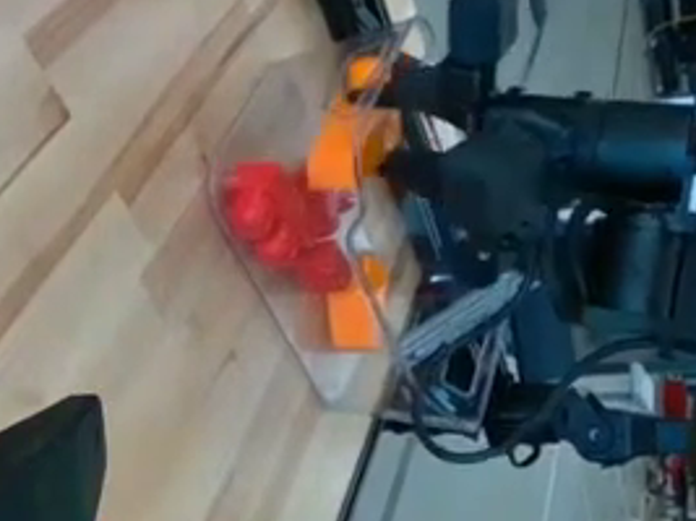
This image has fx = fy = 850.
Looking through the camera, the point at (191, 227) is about 48 cm away.
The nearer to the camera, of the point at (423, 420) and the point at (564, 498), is the point at (423, 420).
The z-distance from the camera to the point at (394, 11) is 77 cm.
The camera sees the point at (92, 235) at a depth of 41 cm.
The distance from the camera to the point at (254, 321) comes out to 53 cm.
